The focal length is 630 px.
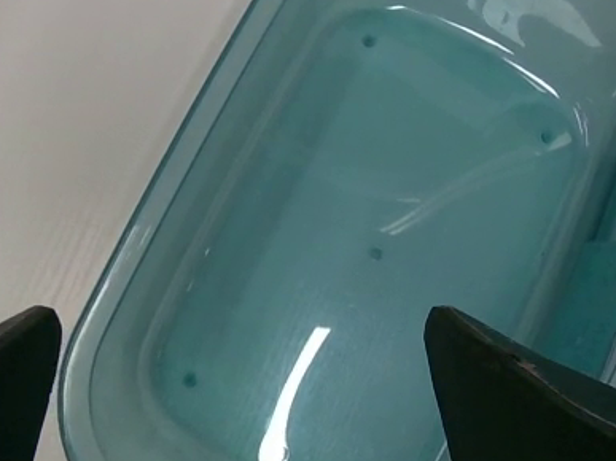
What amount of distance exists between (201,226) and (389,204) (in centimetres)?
11.6

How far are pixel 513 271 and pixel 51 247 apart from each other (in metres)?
0.281

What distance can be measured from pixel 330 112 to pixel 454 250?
0.377ft

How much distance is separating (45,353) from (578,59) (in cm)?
35.9

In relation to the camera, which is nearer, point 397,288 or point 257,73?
point 257,73

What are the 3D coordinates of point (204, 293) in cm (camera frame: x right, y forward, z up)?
(-6.2, 36.9, -3.8)

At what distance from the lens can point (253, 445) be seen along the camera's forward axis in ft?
1.197

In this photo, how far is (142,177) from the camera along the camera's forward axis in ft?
1.207

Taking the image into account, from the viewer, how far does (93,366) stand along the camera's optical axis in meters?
0.283

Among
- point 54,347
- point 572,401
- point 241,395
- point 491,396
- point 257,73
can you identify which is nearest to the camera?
point 572,401

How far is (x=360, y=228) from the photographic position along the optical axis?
0.386 m

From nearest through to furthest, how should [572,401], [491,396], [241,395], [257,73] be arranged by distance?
[572,401] < [491,396] < [257,73] < [241,395]

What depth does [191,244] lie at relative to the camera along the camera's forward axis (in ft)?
1.209

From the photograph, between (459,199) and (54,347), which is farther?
(459,199)

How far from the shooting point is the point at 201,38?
381mm

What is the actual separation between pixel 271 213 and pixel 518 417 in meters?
0.285

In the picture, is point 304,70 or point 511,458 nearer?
point 511,458

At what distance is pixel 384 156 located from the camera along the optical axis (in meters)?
0.393

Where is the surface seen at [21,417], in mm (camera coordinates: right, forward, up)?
(-57, 120, -38)

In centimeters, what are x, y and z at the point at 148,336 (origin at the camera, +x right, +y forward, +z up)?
(-9.3, 35.8, -6.2)

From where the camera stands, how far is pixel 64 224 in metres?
0.358

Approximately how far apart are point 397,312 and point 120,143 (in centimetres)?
19.6

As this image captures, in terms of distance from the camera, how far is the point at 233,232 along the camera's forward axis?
0.375 meters
